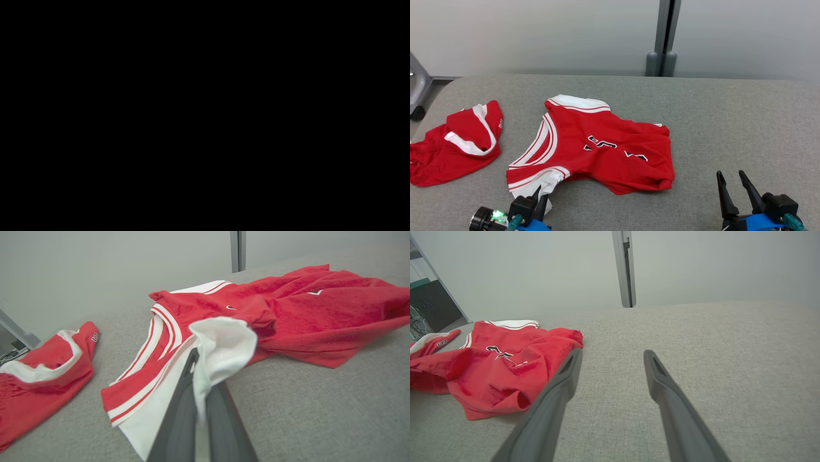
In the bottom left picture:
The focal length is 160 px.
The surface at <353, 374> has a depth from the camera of 152 mm.
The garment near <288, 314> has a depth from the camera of 189 mm.
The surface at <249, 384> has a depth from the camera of 163 mm.
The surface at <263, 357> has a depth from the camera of 179 mm.
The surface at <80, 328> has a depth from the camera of 299 mm.
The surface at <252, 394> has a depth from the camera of 155 mm.
